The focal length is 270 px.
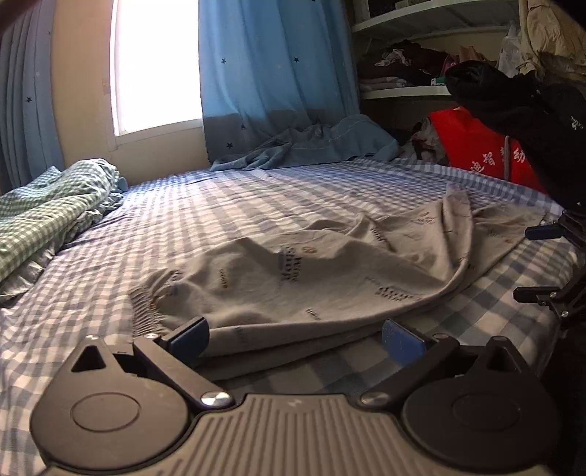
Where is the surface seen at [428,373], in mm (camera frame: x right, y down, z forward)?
(39, 35, 68)

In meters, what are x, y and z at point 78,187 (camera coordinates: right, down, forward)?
(-0.660, -0.202, 0.610)

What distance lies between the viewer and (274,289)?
26.6 centimetres

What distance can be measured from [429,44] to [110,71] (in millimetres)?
1849

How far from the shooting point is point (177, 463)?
0.04m

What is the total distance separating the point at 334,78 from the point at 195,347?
1.67 m

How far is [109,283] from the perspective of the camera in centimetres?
33.3

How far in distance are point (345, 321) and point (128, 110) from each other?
1.53 meters

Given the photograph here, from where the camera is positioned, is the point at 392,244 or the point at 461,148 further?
the point at 461,148

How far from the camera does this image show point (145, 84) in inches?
42.39

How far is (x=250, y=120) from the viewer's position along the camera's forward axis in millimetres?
1347

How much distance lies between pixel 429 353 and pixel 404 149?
1270mm

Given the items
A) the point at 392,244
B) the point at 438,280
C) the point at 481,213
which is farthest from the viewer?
the point at 481,213

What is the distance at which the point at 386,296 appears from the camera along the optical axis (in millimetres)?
259

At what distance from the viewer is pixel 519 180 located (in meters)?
0.59

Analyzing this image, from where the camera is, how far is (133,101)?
109.2 centimetres

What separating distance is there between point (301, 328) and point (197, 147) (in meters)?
1.35

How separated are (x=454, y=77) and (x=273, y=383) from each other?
36.16 inches

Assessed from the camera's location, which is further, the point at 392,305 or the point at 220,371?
the point at 392,305

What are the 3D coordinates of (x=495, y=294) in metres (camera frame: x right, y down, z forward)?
(0.223, 0.046, 0.242)

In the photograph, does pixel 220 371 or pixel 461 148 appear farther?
pixel 461 148

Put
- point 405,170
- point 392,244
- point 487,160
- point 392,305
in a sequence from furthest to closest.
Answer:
point 405,170 → point 487,160 → point 392,244 → point 392,305

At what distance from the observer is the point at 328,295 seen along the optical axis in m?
0.26
